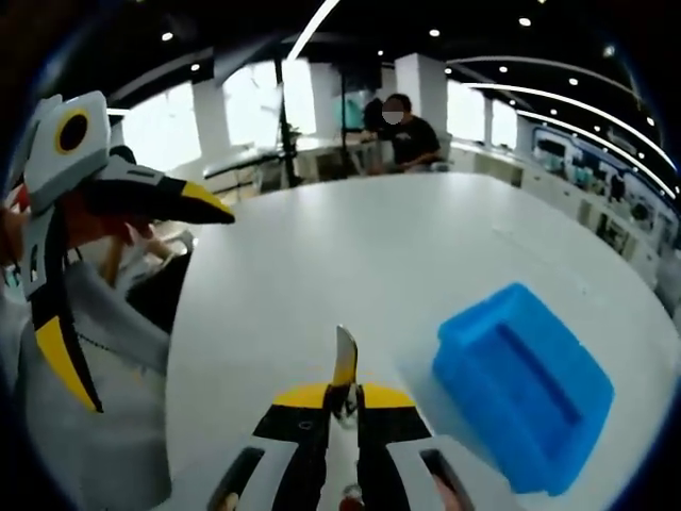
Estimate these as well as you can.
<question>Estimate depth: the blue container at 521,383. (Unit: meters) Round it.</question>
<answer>0.14</answer>
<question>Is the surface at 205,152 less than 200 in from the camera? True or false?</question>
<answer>true</answer>
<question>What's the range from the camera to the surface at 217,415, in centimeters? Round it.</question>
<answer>14</answer>
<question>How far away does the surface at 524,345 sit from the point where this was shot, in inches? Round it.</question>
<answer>7</answer>
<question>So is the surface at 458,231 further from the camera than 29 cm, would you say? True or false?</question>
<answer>true</answer>
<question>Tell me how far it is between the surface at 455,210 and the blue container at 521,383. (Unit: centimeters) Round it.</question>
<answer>42</answer>
